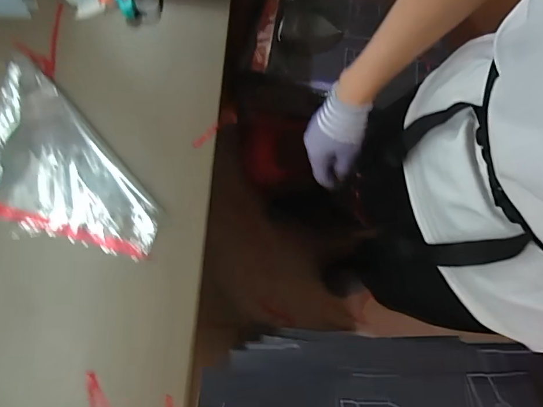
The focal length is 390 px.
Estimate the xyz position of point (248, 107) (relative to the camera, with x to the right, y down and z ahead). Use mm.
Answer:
(-52, -218, 872)

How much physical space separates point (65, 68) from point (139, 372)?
0.49 meters

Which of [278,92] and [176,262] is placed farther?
[278,92]

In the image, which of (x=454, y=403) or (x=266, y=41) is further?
(x=266, y=41)

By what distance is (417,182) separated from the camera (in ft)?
1.38

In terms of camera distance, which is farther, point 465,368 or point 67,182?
point 67,182

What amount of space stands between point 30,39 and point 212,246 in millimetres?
716

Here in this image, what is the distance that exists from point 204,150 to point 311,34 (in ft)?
1.52

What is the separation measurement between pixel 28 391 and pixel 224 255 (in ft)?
2.35

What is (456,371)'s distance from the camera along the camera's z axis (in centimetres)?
48.5

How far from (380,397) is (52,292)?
1.506 ft

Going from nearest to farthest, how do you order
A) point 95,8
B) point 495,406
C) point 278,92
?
1. point 495,406
2. point 95,8
3. point 278,92

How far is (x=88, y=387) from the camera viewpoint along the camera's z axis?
0.51 metres

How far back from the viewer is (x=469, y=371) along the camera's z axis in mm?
480

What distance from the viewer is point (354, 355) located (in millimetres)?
516

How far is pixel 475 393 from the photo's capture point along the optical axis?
465 mm

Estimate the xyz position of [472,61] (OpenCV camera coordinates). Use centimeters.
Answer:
(20.9, -14.8, 40.2)

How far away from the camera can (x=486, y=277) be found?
38.5cm

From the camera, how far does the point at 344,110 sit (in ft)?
1.51

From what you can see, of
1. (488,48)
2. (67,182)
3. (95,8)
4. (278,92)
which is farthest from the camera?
(278,92)

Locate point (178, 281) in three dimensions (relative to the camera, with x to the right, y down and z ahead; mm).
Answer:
(-136, 113, 573)

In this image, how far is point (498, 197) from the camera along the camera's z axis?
348 mm

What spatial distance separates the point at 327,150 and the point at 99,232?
34.6 centimetres
